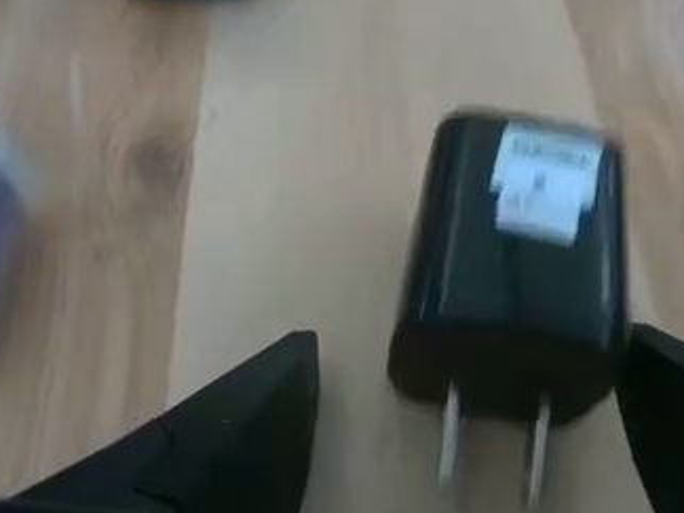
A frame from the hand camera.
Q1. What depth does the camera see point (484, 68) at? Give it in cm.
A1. 16.1 cm

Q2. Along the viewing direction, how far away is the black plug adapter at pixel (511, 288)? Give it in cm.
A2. 9.1 cm

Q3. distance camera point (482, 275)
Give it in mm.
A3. 92 mm

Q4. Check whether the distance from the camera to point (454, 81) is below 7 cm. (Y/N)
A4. N

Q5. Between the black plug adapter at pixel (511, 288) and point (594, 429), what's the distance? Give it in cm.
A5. 4.1 cm

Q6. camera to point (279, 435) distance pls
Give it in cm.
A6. 8.4 cm

